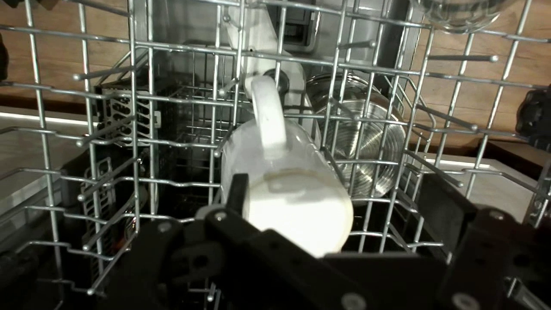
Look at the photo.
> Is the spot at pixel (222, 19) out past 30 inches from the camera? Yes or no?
no
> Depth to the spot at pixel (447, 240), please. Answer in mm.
about 137 millimetres
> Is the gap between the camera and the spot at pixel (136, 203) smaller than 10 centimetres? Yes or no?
no
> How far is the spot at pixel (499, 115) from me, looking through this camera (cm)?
about 93 centimetres
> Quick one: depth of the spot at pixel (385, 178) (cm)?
about 51 centimetres
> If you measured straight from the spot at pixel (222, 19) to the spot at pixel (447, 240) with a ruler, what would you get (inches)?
about 10 inches
